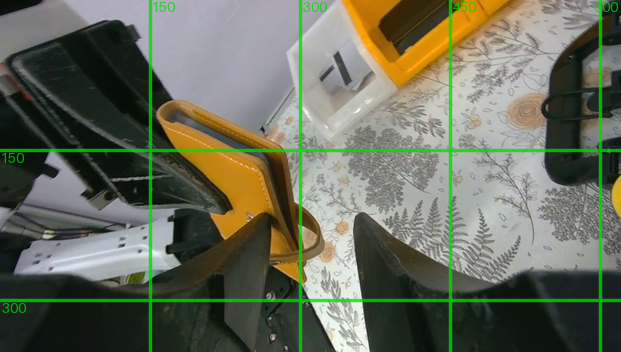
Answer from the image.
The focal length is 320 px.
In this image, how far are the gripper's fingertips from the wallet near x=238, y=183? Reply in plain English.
The gap between the jaw tips and the wallet near x=238, y=183 is about 3.8 cm.
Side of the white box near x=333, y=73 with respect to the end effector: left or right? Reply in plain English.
To center on the white box near x=333, y=73, the arm must translate right.
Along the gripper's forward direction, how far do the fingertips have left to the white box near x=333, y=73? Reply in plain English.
Only counting the approach direction, the white box near x=333, y=73 is forward of the fingertip plane by 39.1 cm.
